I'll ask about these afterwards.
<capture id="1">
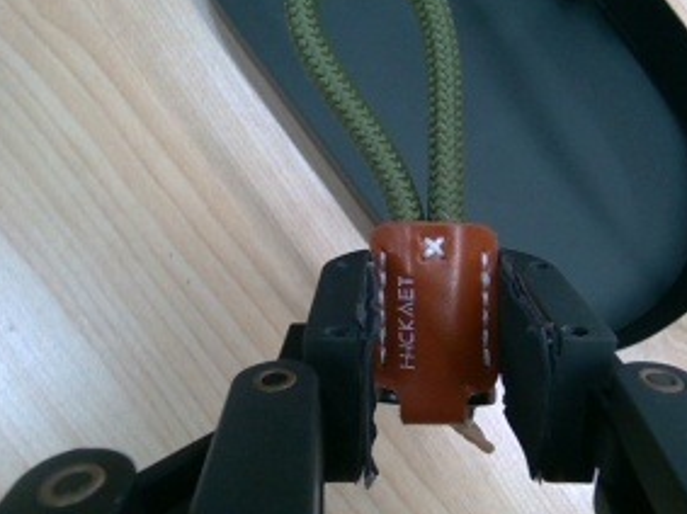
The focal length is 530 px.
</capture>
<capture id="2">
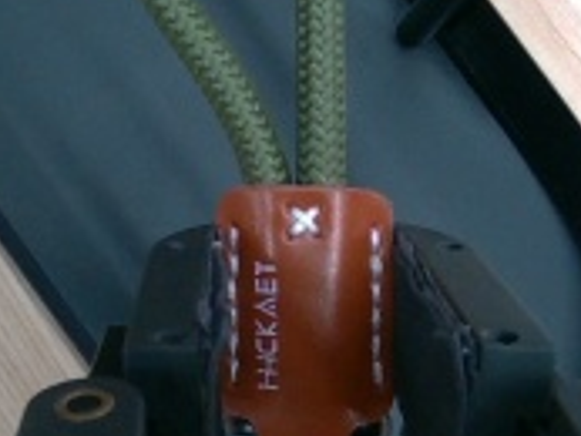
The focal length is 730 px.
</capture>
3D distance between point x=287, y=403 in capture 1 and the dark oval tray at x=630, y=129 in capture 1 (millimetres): 234
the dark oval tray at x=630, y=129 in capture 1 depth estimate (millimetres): 236
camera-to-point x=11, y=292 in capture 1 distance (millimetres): 235
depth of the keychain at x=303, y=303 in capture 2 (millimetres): 97
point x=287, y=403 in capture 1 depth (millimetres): 66
